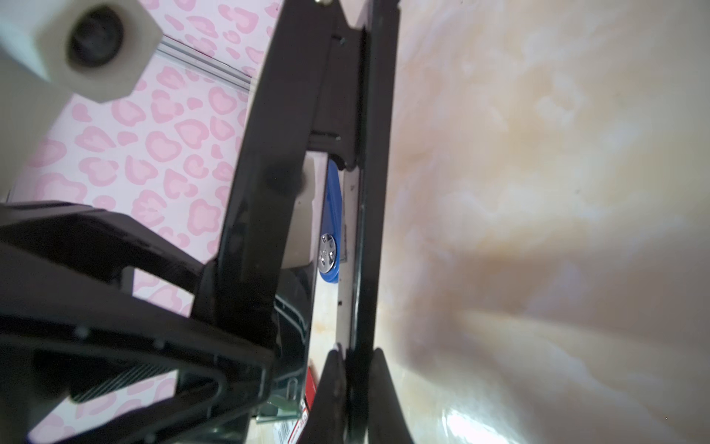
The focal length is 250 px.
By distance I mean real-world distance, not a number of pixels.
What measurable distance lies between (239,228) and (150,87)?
30.86 inches

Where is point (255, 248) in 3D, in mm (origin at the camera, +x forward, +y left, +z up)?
(73, 29, -7)

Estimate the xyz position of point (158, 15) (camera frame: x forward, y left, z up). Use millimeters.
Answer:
(556, 436, 434)

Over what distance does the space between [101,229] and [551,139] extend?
0.552 ft

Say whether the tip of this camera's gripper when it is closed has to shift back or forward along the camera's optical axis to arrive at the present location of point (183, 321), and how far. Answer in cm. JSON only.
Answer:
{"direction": "back", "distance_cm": 2.6}

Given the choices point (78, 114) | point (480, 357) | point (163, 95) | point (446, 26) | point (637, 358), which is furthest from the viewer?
point (163, 95)

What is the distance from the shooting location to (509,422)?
8.8cm

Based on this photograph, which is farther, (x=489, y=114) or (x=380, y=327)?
(x=380, y=327)

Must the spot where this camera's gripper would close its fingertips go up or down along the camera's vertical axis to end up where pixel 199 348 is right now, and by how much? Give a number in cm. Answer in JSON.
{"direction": "up", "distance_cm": 1.9}

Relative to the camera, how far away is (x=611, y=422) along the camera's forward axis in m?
0.07

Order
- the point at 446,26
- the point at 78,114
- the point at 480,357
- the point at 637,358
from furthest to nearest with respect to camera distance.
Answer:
the point at 78,114
the point at 446,26
the point at 480,357
the point at 637,358

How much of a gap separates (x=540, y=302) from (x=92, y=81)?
0.540ft

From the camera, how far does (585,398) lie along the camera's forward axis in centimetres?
7.4

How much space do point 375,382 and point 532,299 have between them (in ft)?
0.20

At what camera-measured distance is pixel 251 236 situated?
7.4 cm

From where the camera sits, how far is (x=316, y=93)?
0.08 m

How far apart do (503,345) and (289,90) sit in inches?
4.39

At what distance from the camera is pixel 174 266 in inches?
3.90

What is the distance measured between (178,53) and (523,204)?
2.727ft

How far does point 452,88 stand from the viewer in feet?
0.42

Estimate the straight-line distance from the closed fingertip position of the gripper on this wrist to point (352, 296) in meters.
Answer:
0.03

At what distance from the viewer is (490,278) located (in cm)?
10.1

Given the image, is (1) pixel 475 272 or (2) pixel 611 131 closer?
(2) pixel 611 131

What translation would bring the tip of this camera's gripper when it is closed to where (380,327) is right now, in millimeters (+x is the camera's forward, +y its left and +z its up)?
(52, -17, -7)

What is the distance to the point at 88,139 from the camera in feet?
1.80

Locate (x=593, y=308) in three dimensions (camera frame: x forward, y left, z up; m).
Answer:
(0.075, -0.073, -0.024)

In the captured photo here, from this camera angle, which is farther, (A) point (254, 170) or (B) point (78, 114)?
(B) point (78, 114)
